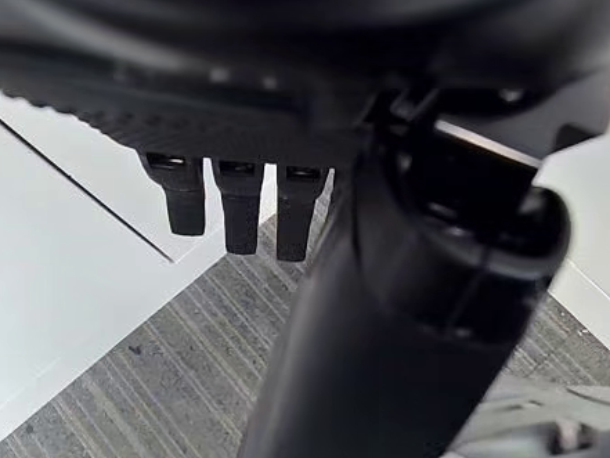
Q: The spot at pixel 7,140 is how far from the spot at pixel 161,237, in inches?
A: 9.0
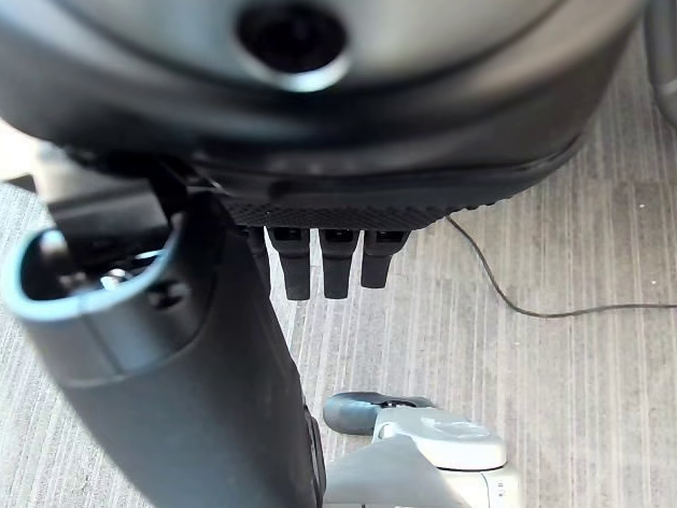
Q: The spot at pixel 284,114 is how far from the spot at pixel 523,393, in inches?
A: 26.8
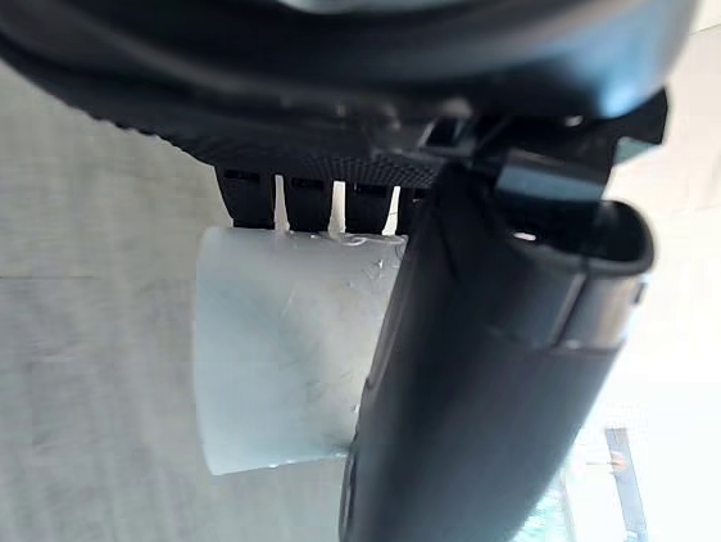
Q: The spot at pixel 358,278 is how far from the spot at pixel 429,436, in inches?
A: 2.0
